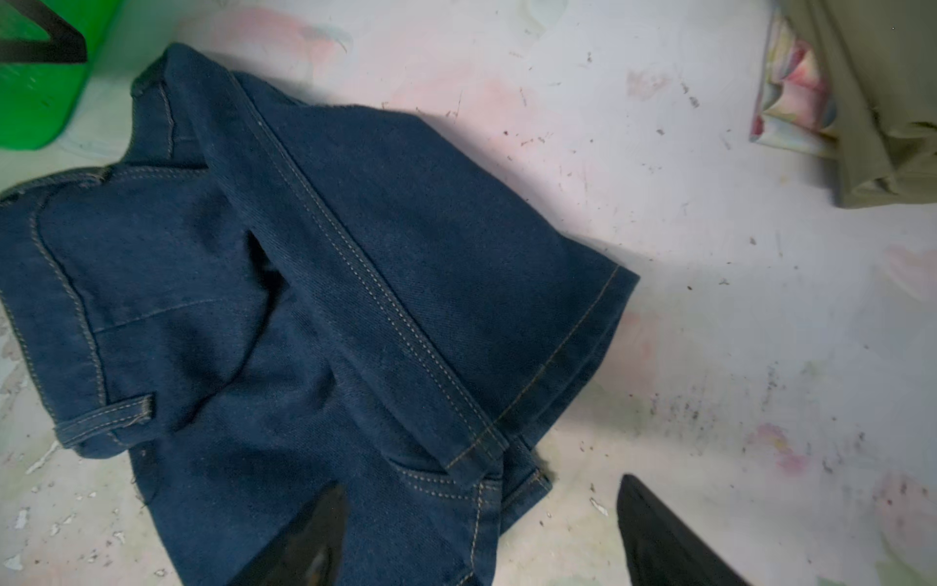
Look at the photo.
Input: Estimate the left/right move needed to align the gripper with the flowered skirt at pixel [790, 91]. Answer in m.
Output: right by 0.202m
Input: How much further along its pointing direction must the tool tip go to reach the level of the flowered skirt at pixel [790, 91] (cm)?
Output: about 18.1cm
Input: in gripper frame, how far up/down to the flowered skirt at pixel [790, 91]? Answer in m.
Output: up by 0.107m
